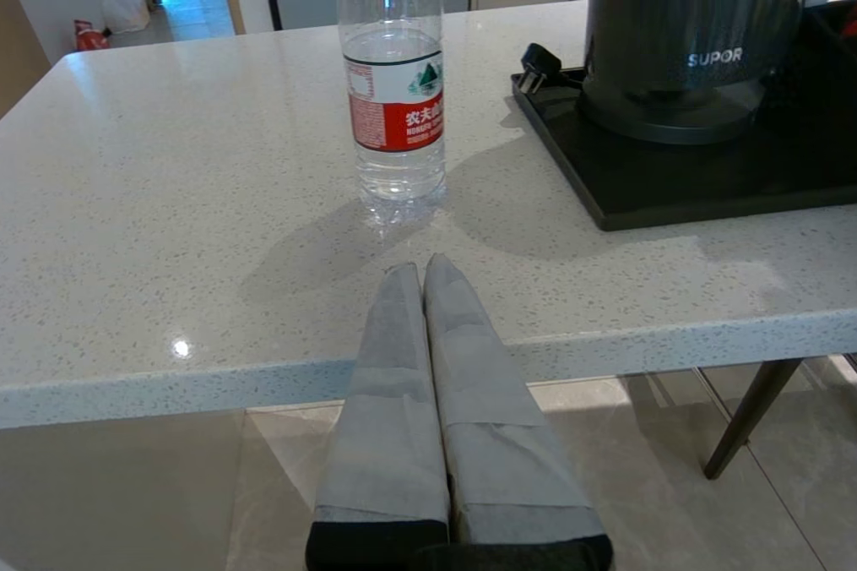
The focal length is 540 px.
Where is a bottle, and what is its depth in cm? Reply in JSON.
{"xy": [390, 28], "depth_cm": 29.7}
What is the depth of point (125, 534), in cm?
71.9
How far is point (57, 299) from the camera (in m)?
0.364
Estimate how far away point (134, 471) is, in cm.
75.2
